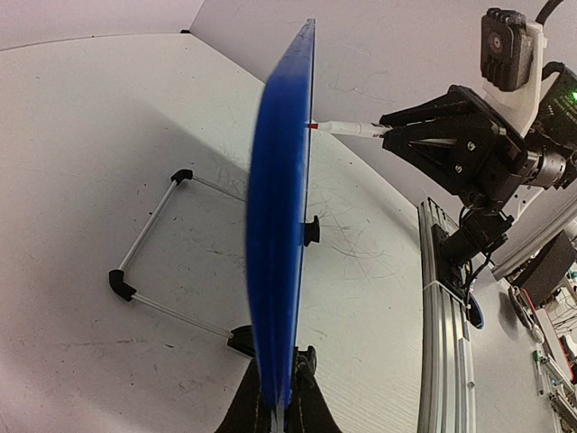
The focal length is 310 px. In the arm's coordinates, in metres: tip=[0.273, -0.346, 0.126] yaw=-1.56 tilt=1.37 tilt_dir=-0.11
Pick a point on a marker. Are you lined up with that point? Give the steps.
Marker: pixel (365, 130)
Spot straight below the gripper: (182, 419)
Error right in the image ≈ 0.039 m
Error up in the image ≈ 0.146 m
Image right, in the arm's axes = (cos(yaw), sin(yaw)) = (cos(-1.56), sin(-1.56)) = (0.011, -1.000)
Image up, in the arm's axes = (-sin(yaw), cos(yaw)) = (1.000, 0.011)
Move = error right * image right + error up * image up = 0.039 * (0.011, -1.000) + 0.146 * (1.000, 0.011) = (0.146, -0.037) m
New position = tip + move = (0.273, -0.346) + (0.146, -0.037) = (0.419, -0.383) m
Distance to move = sqrt(0.146^2 + (-0.037)^2) = 0.151 m
Lined up (within 0.02 m)? 0.151 >= 0.02, so no
